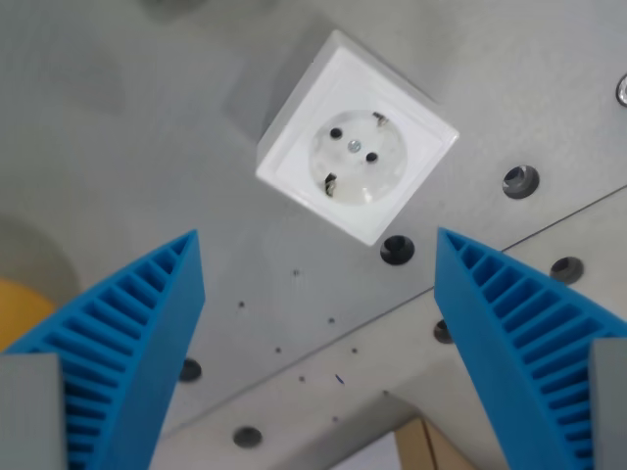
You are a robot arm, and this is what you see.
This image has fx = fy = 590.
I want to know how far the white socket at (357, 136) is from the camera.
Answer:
25.2 cm
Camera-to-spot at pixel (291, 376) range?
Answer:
34.7 cm
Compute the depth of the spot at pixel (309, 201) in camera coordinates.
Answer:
24.5 cm
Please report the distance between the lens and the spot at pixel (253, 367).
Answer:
34.3 cm
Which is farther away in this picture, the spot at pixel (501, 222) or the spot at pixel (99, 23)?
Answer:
the spot at pixel (501, 222)
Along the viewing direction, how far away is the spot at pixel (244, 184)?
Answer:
29.4 cm
